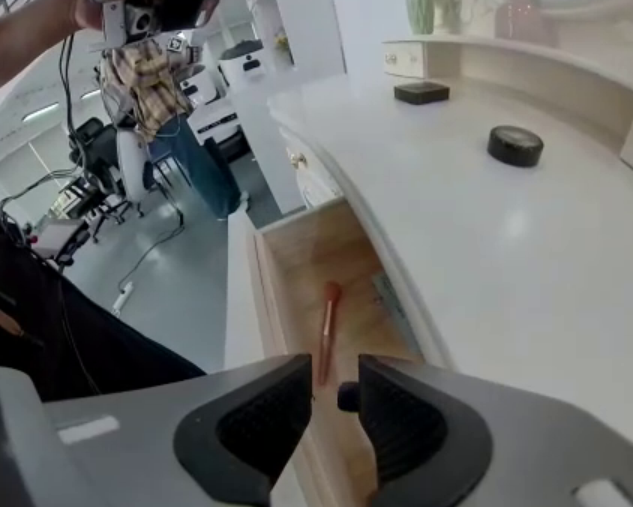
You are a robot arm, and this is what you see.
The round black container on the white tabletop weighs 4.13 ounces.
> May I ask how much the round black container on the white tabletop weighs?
The round black container weighs 4.13 ounces.
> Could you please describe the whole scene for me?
A gripper with two black fingertips is positioned over an open drawer in a white vanity or dressing table, with a slim reddish brush lying inside. Two small dark items sit on the tabletop. Behind it is a bright room with a grey floor, cables, office-style chairs and people.
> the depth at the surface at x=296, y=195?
The picture puts the surface at x=296, y=195 at a depth of 57.8 in.
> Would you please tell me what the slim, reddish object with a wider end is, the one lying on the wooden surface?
A makeup brush.
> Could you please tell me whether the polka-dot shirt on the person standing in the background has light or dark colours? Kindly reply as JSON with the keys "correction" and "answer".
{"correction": "The shirt is plaid, not polka-dot.", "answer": "It has a mix of light and darker colours, mainly tan and cream with dark lines."}
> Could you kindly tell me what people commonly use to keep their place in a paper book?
A bookmark.
